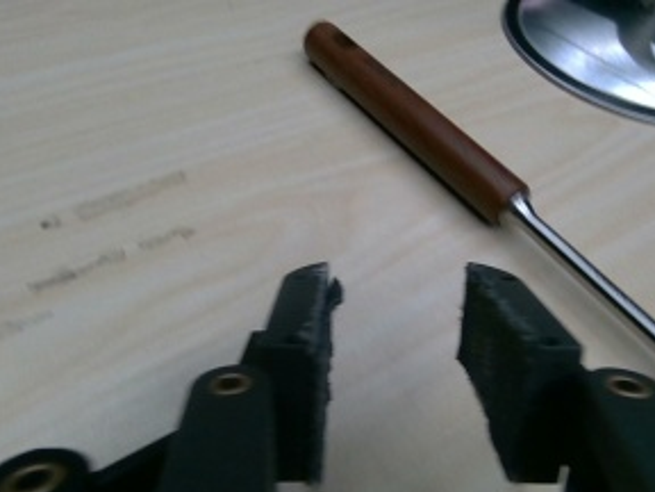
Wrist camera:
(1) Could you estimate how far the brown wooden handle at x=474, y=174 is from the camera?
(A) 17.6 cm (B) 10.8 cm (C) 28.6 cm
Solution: (A) 17.6 cm
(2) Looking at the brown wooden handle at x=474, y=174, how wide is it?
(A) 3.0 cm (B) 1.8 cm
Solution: (B) 1.8 cm
